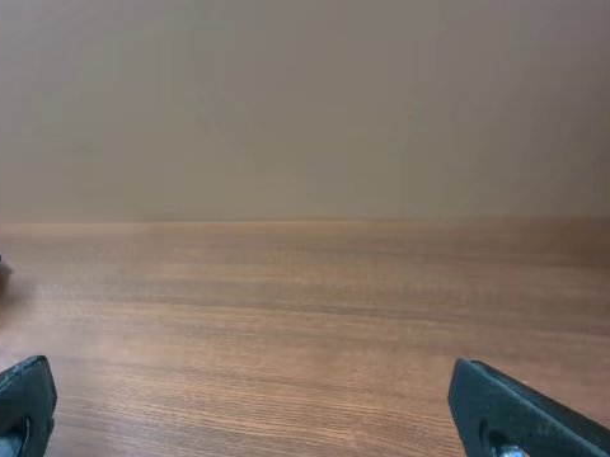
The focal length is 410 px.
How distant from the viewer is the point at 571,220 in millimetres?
588

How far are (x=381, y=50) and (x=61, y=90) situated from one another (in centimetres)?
47.6

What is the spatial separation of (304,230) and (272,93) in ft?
0.654

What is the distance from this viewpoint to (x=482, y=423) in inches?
3.47

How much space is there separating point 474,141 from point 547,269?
185mm

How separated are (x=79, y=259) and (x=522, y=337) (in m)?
0.555

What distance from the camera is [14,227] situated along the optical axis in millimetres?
700

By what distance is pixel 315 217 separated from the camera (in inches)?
25.41

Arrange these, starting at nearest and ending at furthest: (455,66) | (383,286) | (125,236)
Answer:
(383,286), (455,66), (125,236)

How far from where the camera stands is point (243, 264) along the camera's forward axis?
53.0cm

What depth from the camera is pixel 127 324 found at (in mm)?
426

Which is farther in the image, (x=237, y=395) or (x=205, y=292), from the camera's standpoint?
(x=205, y=292)

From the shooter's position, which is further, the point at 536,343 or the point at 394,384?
the point at 536,343

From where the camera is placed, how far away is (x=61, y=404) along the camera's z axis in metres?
0.329

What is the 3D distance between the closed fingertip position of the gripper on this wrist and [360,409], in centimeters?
25.2

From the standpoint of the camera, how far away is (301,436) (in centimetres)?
29.8

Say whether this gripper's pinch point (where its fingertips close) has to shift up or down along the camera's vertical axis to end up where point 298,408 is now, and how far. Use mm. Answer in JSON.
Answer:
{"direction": "down", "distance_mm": 105}

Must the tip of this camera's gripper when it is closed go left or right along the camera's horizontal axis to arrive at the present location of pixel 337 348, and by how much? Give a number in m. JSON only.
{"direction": "right", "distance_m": 0.039}

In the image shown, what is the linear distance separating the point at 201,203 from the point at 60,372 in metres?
0.350

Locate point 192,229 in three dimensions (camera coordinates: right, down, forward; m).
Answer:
(-0.180, 0.001, 0.642)

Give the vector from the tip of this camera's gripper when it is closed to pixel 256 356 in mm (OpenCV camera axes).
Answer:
(-35, 83, 281)

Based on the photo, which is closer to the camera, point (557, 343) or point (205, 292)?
point (557, 343)

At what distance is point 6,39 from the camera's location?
56.9cm

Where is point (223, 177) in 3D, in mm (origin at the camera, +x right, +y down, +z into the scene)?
(-129, -80, 633)

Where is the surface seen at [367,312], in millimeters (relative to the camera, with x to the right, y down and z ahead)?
(62, 86, 427)

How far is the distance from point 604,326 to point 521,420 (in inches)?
15.51

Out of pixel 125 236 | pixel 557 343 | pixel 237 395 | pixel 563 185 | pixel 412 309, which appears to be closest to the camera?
pixel 237 395
